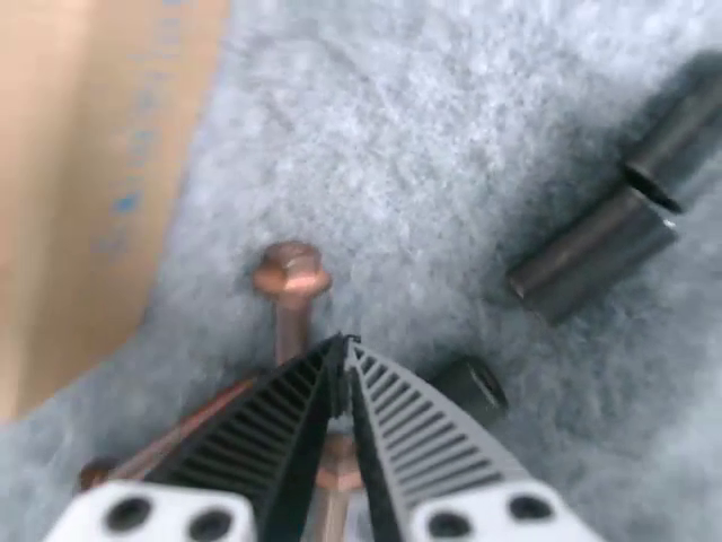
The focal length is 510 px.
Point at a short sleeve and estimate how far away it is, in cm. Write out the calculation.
Location: (474, 387)
Opposite edges: (447, 364), (504, 409)
Apparent size = sqrt((504 - 447)^2 + (409 - 364)^2) = 73 px
Physical size: about 1.8 cm
Distance from the camera = focal length * physical size / apparent size = 510 * 1.8 / 73 = 12.6 cm
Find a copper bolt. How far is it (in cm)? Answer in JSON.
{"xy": [292, 277], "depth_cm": 12.3}
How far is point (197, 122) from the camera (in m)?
0.127
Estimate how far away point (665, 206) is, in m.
0.115
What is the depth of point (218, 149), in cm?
12.9
